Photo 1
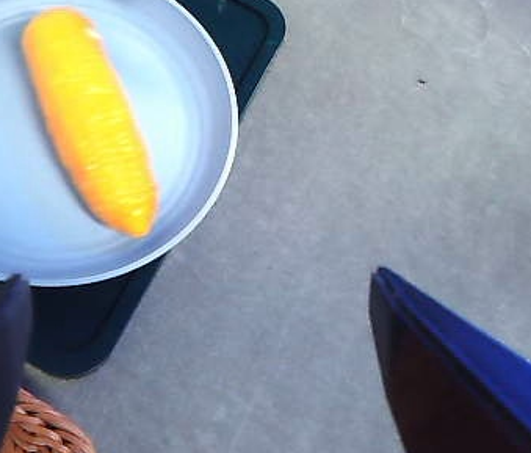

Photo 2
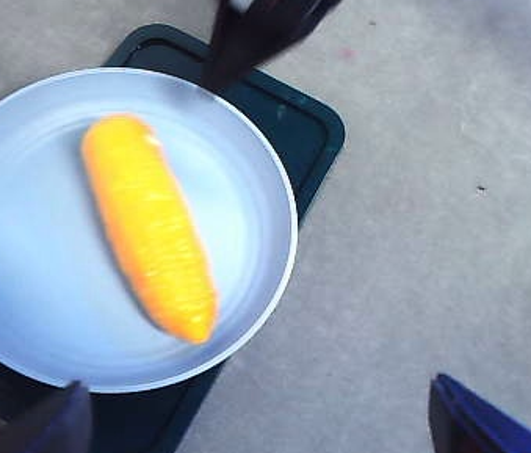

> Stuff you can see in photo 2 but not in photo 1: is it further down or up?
up
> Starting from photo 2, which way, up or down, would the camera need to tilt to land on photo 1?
down
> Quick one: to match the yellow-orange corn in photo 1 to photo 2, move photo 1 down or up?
down
